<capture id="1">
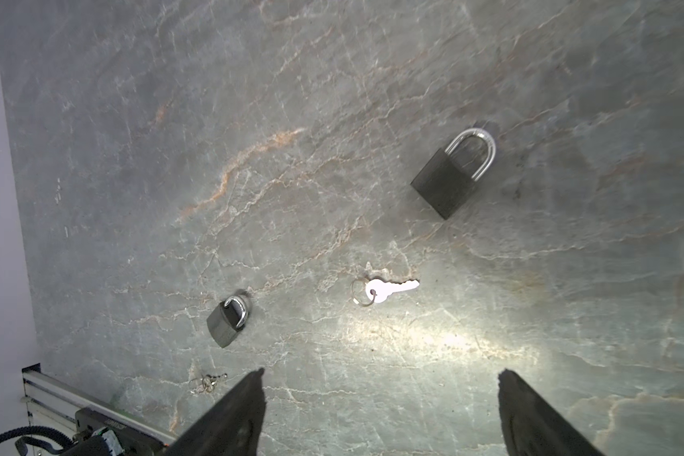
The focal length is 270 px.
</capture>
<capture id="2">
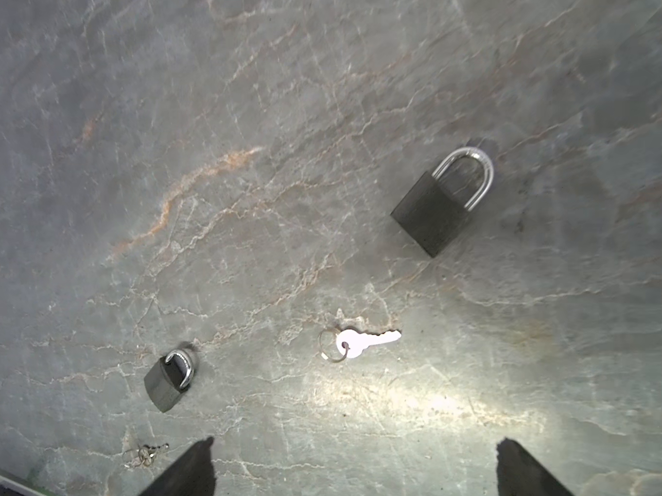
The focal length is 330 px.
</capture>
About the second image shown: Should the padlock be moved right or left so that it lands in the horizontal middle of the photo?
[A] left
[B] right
A
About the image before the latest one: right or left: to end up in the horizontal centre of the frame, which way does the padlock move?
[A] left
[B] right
A
